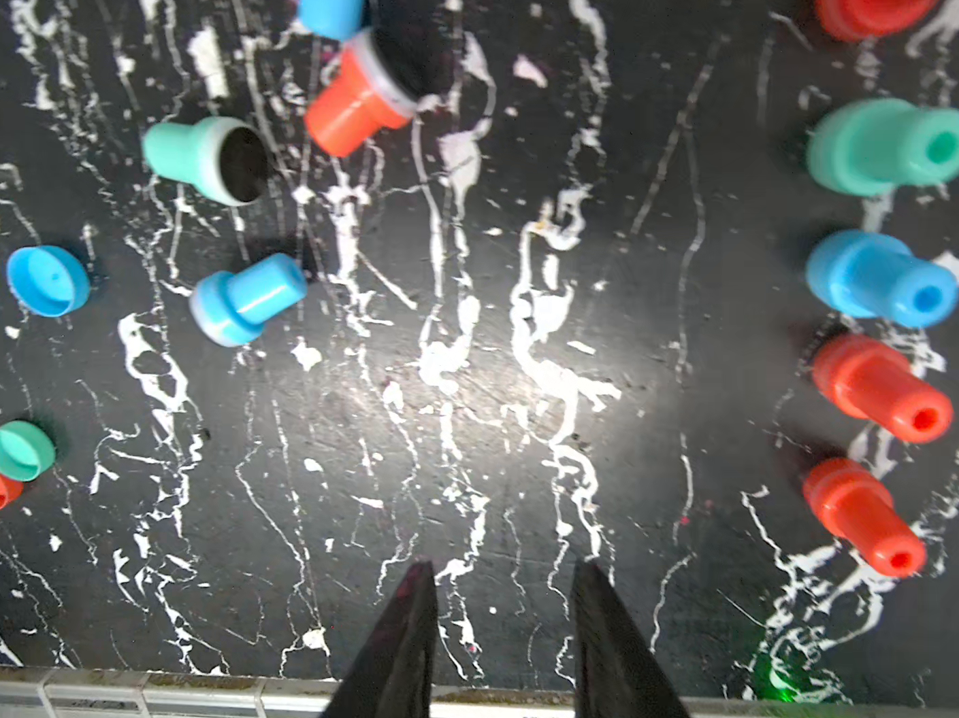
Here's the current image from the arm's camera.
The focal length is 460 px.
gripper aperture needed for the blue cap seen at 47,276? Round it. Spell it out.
three centimetres

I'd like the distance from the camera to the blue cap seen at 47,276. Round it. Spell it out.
nineteen centimetres

